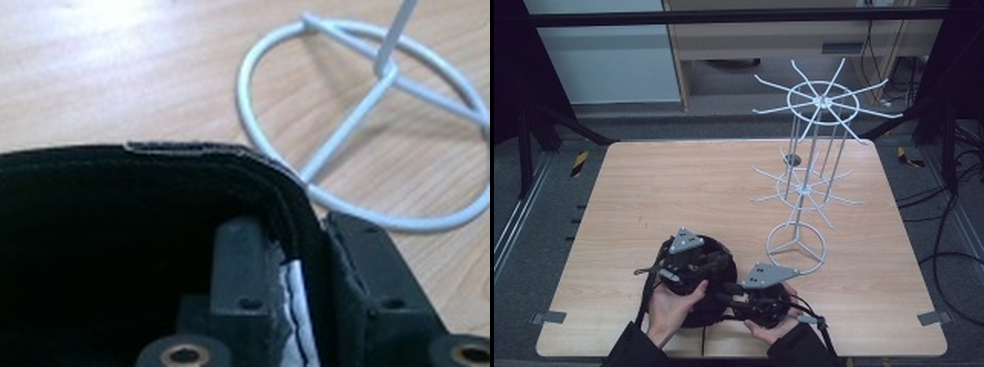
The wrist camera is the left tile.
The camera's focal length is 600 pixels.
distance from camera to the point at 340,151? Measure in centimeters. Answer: Approx. 27.6 centimeters
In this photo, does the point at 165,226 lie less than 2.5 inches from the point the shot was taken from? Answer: No
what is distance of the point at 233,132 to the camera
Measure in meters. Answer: Approx. 0.267 meters
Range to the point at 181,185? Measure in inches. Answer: Approx. 4.3 inches
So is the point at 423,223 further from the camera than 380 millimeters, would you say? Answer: No
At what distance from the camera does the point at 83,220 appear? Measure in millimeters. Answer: Approx. 123 millimeters
